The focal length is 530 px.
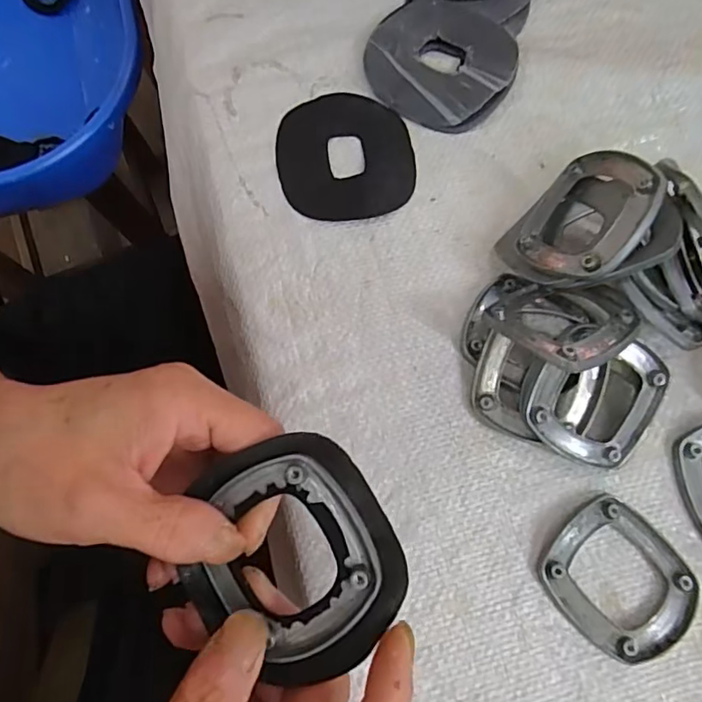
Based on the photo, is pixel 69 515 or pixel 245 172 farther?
pixel 245 172

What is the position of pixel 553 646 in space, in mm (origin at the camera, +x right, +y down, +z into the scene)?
(88, 129, 243)

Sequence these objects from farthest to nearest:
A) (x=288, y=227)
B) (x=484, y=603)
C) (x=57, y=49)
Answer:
(x=57, y=49) > (x=288, y=227) > (x=484, y=603)

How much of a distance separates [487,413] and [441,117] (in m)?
0.171

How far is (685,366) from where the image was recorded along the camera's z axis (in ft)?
0.908

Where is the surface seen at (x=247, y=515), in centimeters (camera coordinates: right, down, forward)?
(-3.6, 5.7, 18.8)

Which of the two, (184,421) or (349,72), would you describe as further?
(349,72)

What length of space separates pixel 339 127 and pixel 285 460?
20.3 cm

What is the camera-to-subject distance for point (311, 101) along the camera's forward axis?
0.307m

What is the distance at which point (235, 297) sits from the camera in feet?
0.924

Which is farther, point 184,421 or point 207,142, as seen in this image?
point 207,142

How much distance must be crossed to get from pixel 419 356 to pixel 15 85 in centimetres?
63.6

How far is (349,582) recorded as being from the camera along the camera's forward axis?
0.182 metres

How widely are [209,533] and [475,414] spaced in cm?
14.2

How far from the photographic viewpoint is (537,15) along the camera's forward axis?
1.105 feet

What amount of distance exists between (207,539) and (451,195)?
0.720 feet

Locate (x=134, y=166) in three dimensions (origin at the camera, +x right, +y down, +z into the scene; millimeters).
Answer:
(-427, -364, 1016)

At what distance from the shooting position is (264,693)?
0.199m

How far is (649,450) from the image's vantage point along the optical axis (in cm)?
26.7

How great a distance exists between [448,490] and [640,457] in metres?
0.095

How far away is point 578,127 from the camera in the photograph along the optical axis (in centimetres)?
30.9

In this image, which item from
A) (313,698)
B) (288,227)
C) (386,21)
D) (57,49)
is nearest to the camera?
(313,698)

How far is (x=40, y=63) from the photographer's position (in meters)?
0.610
